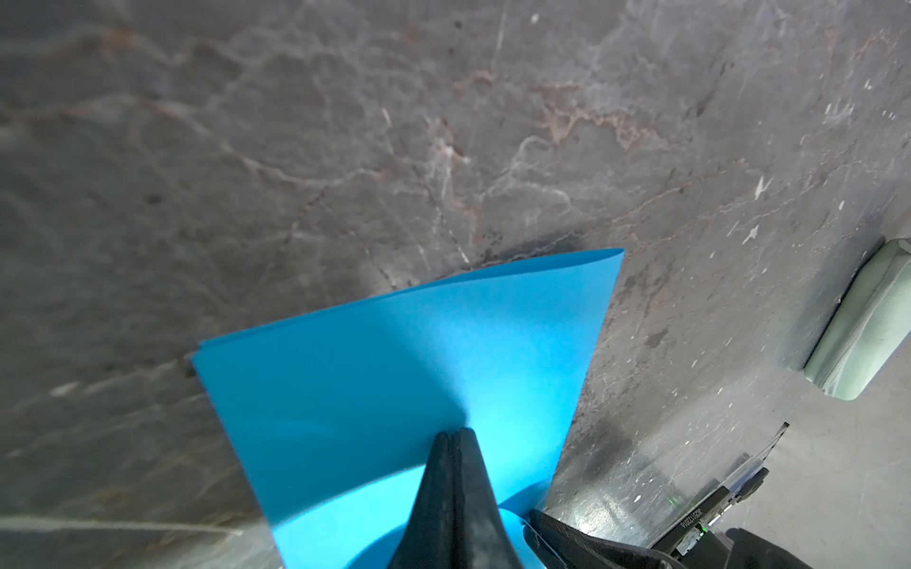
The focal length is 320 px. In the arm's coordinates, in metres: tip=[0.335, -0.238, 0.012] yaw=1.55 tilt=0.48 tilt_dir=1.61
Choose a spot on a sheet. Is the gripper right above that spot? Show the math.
Sheet: at (395, 370)
Spot straight below the gripper: (446, 444)
Offset right in the picture ≈ -0.014 m
Offset up in the picture ≈ 0.035 m
Picture right, in the arm's axes = (cos(yaw), sin(yaw)) = (cos(1.55), sin(1.55)) = (0.021, 1.000)
Picture up, in the arm's axes = (-sin(yaw), cos(yaw)) = (-1.000, 0.021)
Move = offset right × picture right + offset up × picture up = -0.014 × (0.021, 1.000) + 0.035 × (-1.000, 0.021) = (-0.035, -0.013) m
New position = tip + move = (0.335, -0.238) + (-0.035, -0.013) = (0.300, -0.251) m
Distance to move = √((-0.035)² + (-0.013)²) = 0.037 m
Lined up (within 0.02 m)? 0.037 ≥ 0.02, so no
